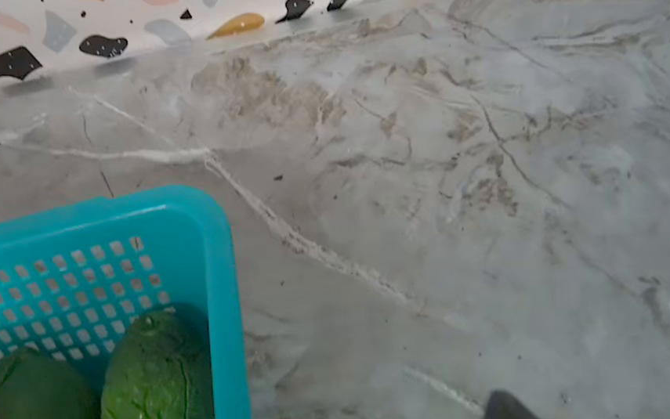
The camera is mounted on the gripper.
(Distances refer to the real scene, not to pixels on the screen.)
Kindly provide the distance between pixel <512, 290> and pixel <471, 392>. No need to be exact.

2 inches

Checking: how far is pixel <187, 15> from my camera right now? No need to be exact.

19 inches

Measure the straight-line distance from pixel <173, 62> to pixel <581, 109>. No need to be exact.

13 inches

Looking at this photo, what's the depth of pixel <581, 109>? No need to be exact.

15 inches

